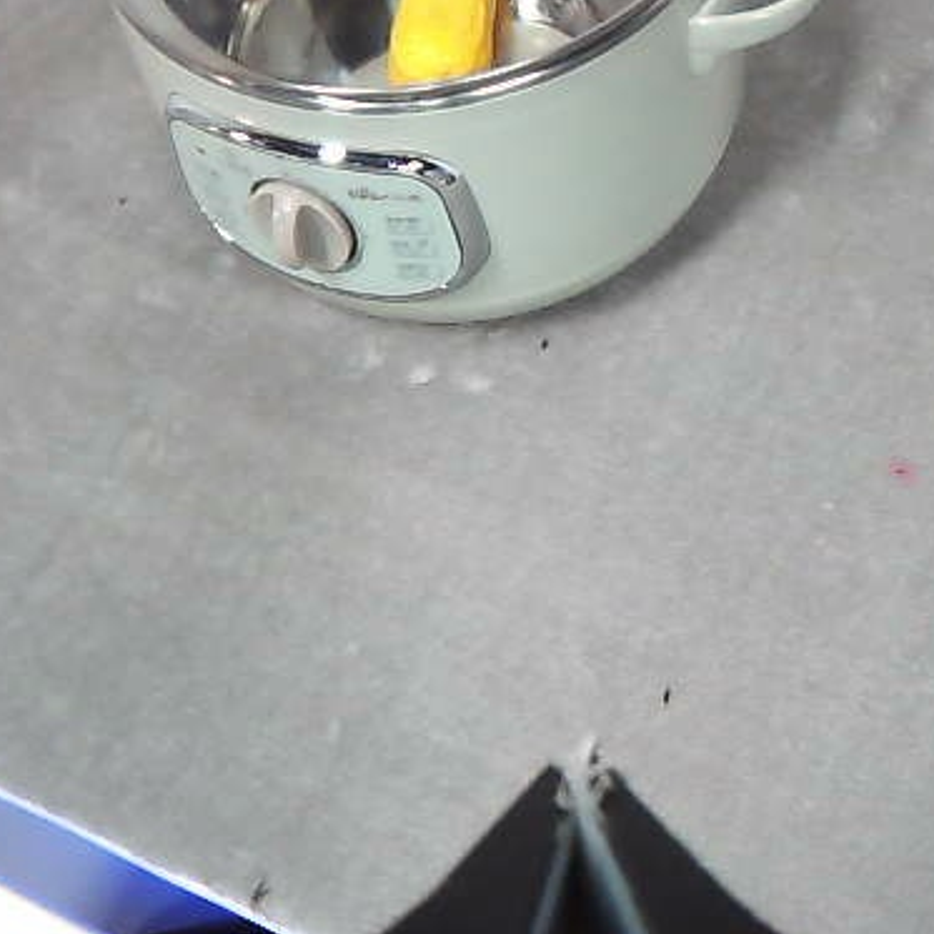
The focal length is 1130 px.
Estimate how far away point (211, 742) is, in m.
0.424
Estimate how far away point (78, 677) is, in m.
0.436
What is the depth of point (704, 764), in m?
0.411
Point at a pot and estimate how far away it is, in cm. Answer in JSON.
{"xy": [487, 194], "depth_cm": 39.6}
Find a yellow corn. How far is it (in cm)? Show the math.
Position in the image: (444, 36)
Opposite edges: (391, 30), (494, 30)
Apparent span = 494 − 391 = 103 px
Real span ≈ 4.0 cm
Depth = focal length × real span ÷ apparent span = 1130 × 4.0 ÷ 103 = 43.9 cm
